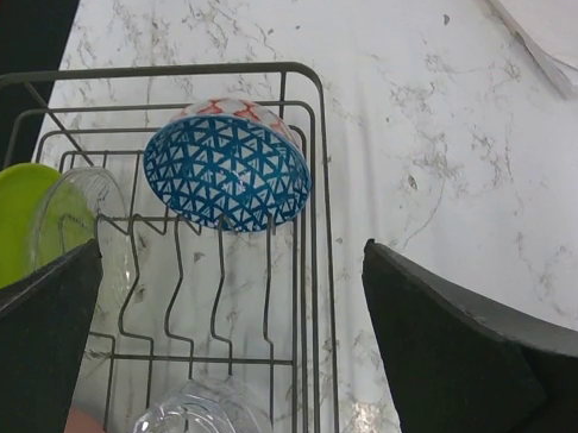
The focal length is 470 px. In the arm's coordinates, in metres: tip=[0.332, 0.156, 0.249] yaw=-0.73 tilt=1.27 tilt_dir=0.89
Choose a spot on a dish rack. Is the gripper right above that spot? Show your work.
Dish rack: pixel (220, 301)
Going straight down, the gripper lands at: (276, 331)
Gap right in the picture ≈ -0.044 m
Gap up in the picture ≈ 0.024 m
Picture right, in the arm's axes = (cos(yaw), sin(yaw)) = (cos(-0.73), sin(-0.73)) = (0.745, -0.667)
Picture up, in the arm's axes = (-sin(yaw), cos(yaw)) = (0.667, 0.745)
Move = gap right × picture right + gap up × picture up = -0.044 × (0.745, -0.667) + 0.024 × (0.667, 0.745) = (-0.017, 0.047) m
Target = tip + move = (0.332, 0.156) + (-0.017, 0.047) = (0.315, 0.203) m
Length of the move = √((-0.017)² + 0.047²) = 0.050 m
Lined up (within 0.02 m)? 0.050 ≥ 0.02, so no
